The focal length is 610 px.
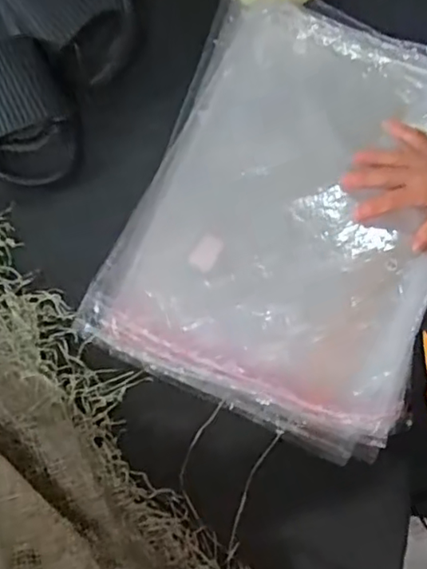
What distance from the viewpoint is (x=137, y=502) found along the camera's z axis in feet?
1.880

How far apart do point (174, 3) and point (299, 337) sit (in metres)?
0.397

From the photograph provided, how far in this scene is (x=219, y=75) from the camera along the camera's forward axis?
0.655 metres

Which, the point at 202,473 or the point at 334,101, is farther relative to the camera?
the point at 334,101

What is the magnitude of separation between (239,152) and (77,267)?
0.680ft

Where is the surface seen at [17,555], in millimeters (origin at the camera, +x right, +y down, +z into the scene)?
(-165, 228, 513)

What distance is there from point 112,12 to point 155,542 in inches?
21.34

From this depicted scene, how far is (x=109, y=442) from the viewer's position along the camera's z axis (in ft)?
1.952

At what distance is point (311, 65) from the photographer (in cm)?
65.5

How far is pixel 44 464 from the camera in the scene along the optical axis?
0.586m

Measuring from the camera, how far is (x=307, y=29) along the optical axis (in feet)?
2.150

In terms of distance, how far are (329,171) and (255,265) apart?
13.1cm

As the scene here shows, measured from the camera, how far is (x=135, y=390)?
23.88 inches

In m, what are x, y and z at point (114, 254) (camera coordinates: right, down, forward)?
(-0.098, -0.029, 0.626)

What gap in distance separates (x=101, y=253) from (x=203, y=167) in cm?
14.1

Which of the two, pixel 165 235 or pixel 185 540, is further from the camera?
pixel 165 235

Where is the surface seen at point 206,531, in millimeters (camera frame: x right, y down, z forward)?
(-7, 231, 560)

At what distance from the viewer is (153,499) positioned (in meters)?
0.576

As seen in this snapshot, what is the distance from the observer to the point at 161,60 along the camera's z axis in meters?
0.682

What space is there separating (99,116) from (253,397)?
0.336 meters
